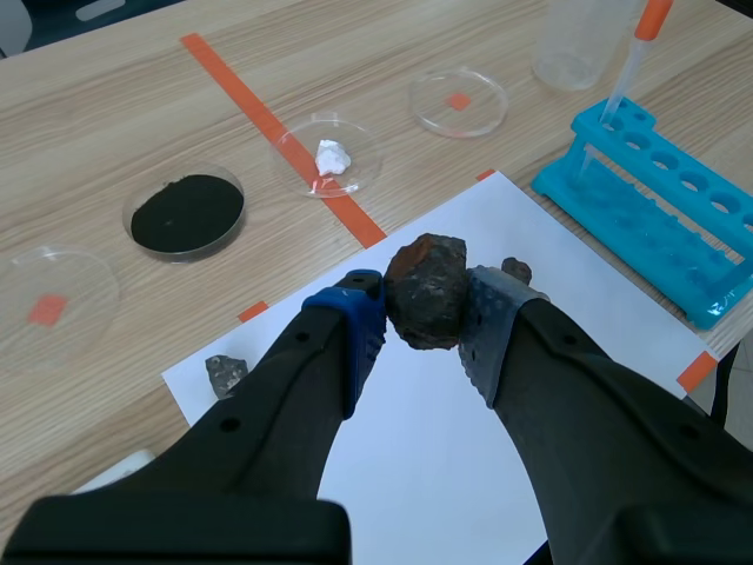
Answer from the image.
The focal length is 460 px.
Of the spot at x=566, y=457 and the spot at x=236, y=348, the spot at x=236, y=348 is lower.
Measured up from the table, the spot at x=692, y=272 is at 1.8 cm.
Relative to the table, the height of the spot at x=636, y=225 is 1.6 cm.
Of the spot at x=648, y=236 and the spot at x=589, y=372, the spot at x=589, y=372 is higher.
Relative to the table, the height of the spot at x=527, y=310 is 17.9 cm.
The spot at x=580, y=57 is 3.3 cm above the table.
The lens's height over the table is 27.6 cm.
